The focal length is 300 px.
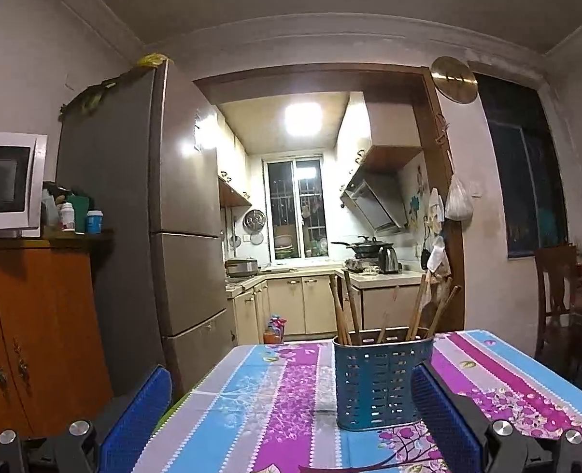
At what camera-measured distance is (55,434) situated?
481 mm

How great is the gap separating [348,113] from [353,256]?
164.4 cm

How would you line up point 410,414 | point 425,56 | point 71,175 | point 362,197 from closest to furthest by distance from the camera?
point 410,414 < point 71,175 < point 425,56 < point 362,197

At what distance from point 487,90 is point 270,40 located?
1.566 m

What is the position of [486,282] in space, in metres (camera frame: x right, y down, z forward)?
(1.166, 0.233, 1.480)

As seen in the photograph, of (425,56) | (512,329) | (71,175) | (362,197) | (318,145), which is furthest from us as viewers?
(318,145)

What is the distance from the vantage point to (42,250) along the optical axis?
2.054ft

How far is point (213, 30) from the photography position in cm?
165.6

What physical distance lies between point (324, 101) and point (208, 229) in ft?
6.051

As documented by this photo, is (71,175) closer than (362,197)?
Yes

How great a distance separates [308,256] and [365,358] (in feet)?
11.327

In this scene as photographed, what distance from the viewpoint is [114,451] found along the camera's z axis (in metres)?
0.056

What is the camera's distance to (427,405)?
3.43 inches

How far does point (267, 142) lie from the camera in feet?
11.344

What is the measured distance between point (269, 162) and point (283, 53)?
89.90 inches

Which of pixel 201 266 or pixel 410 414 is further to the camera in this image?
pixel 201 266

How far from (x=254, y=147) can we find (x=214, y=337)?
2.846 metres

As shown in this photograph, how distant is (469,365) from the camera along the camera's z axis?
0.527 meters

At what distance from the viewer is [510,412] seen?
316 millimetres

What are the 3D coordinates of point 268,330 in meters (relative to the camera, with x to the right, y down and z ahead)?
(-0.220, 0.925, 2.826)

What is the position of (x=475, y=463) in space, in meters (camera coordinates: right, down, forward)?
(0.050, 0.057, 0.050)

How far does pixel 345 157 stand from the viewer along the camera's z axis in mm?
2921

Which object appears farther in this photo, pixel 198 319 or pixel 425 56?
pixel 425 56
